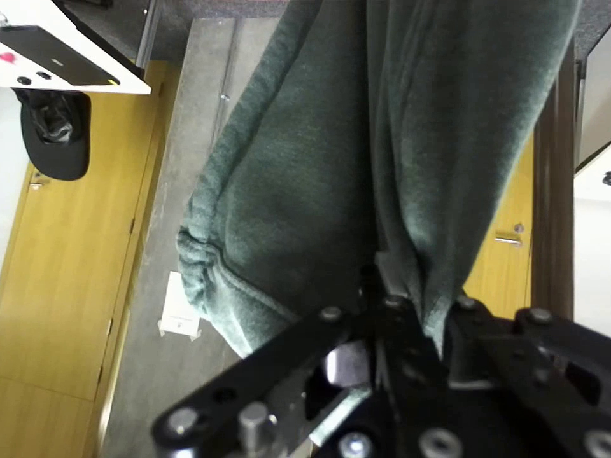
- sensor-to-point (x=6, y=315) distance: 10 feet.
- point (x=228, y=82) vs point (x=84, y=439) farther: Point (x=84, y=439).
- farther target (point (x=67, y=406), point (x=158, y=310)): Point (x=67, y=406).
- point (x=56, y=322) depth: 10 feet.
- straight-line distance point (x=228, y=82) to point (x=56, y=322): 6 feet.
